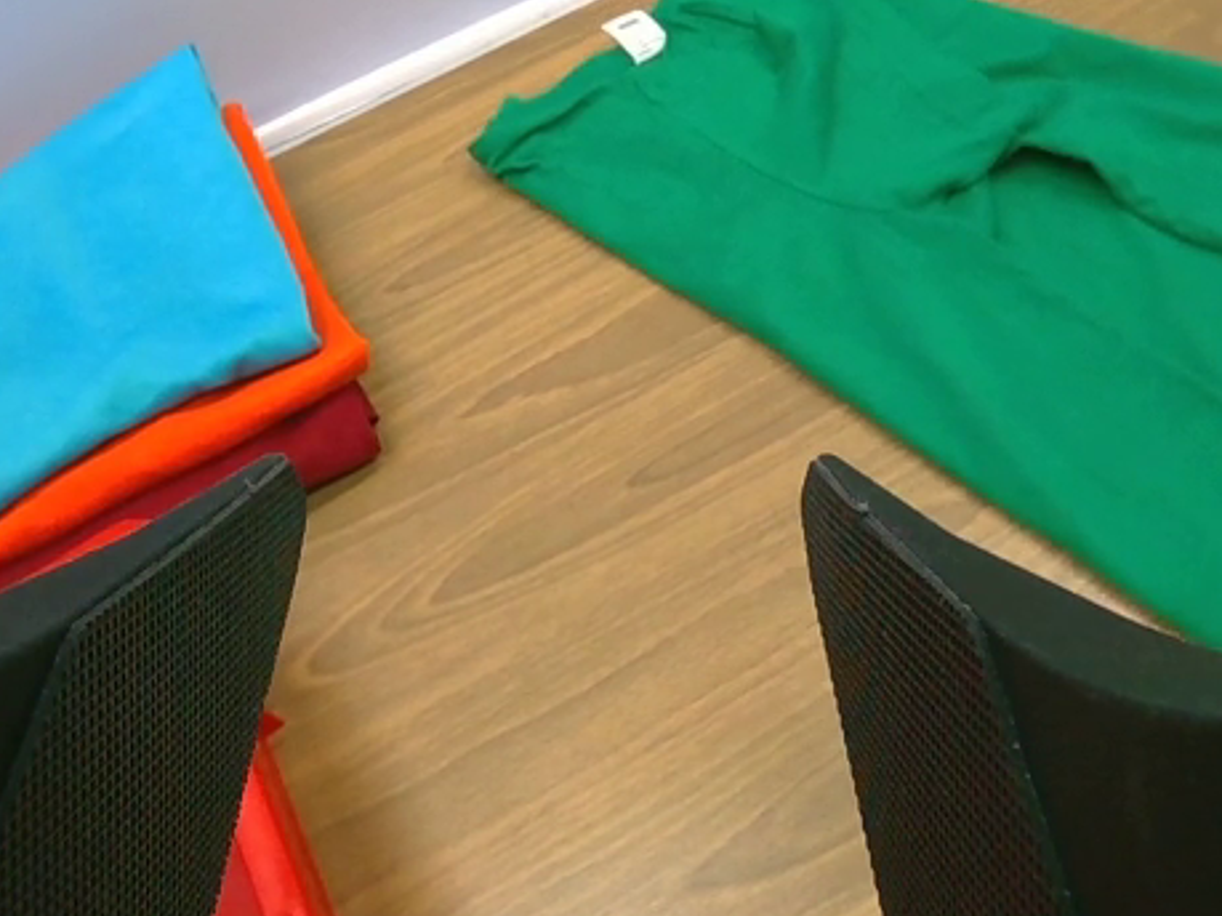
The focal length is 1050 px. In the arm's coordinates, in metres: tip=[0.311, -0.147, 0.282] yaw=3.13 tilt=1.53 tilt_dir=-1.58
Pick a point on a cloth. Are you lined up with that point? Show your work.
Cloth: pixel (1124, 278)
Spot straight below the gripper: (727, 866)
Gap right in the image ~ 0.192 m
Gap up in the image ~ 0.220 m
Image right, in the arm's axes = (cos(yaw), sin(yaw)) = (cos(3.13), sin(3.13)) = (-1.000, 0.012)
Image up, in the arm's axes = (-sin(yaw), cos(yaw)) = (-0.012, -1.000)
Move = gap right * image right + gap up * image up = 0.192 * (-1.000, 0.012) + 0.220 * (-0.012, -1.000) = (-0.195, -0.218) m
Goal = tip + move = (0.311, -0.147) + (-0.195, -0.218) = (0.116, -0.365) m
Length of the move = sqrt((-0.195)**2 + (-0.218)**2) = 0.292 m
Lined up (within 0.02 m)? 0.292 >= 0.02, so no
